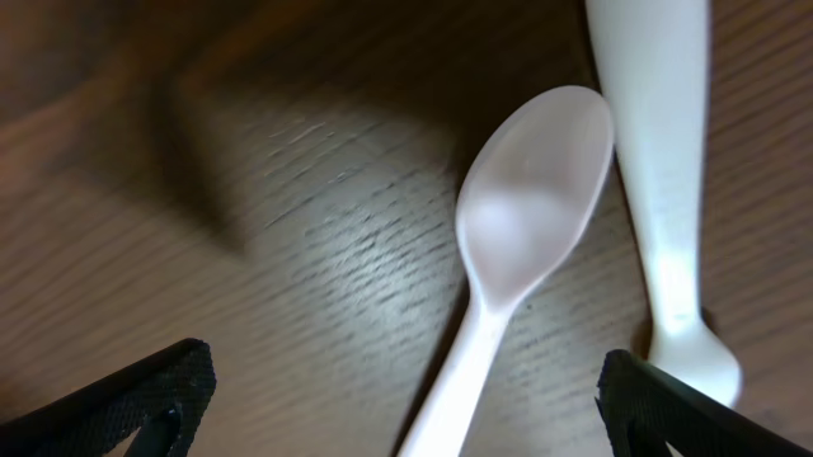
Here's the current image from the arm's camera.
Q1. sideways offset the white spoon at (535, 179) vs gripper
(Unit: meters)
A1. 0.033m right

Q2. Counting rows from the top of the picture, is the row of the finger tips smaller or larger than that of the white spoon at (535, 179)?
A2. larger

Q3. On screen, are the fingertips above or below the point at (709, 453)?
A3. above

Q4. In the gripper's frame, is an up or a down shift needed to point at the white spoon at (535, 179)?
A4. up

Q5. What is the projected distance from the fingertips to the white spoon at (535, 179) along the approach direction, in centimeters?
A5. 2.7cm

